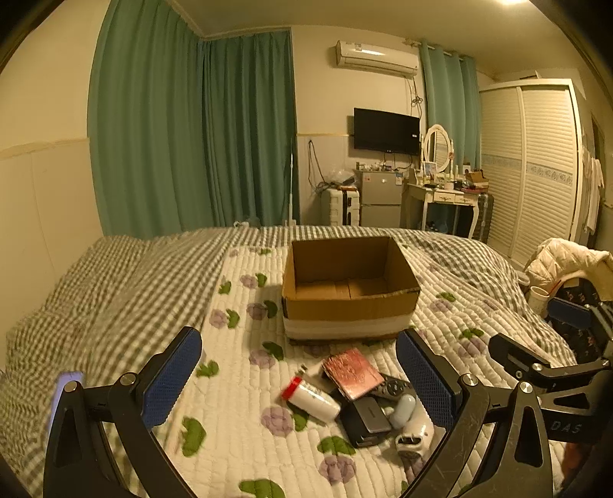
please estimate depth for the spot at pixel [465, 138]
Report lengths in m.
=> 1.934
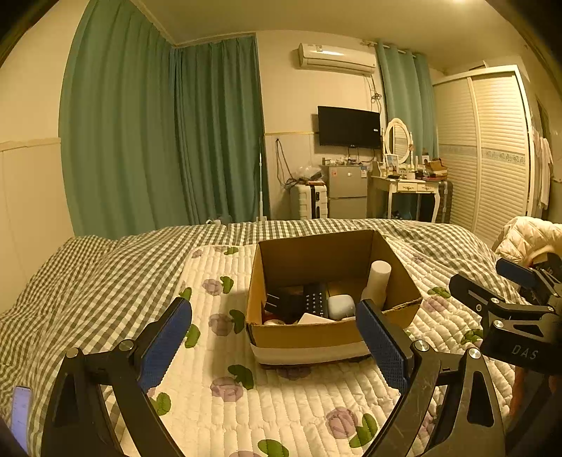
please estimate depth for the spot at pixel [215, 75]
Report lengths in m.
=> 1.793
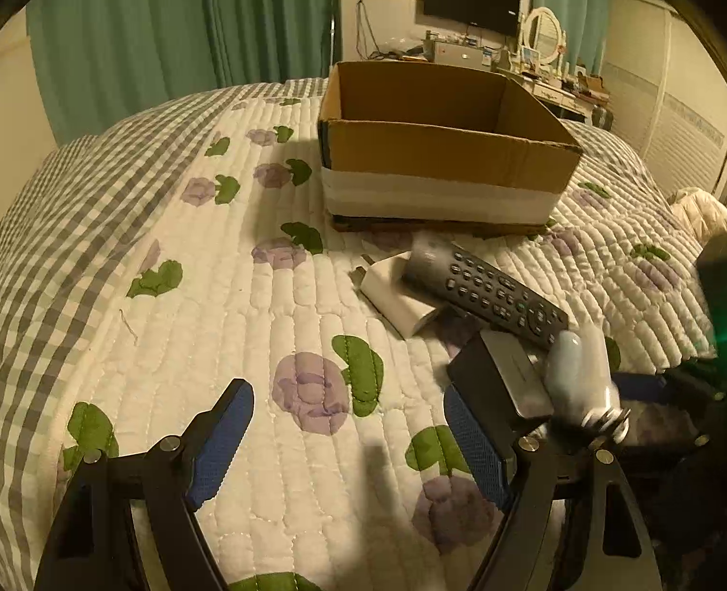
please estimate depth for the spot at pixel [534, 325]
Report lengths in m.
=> 0.187
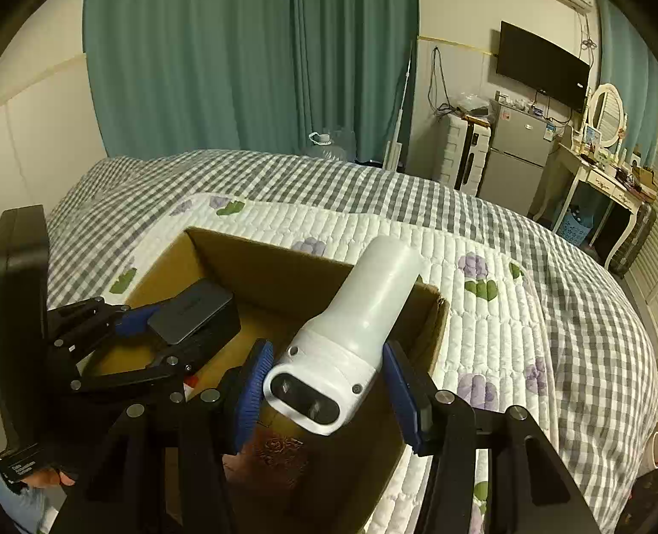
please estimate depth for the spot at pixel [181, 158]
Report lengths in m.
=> 0.503
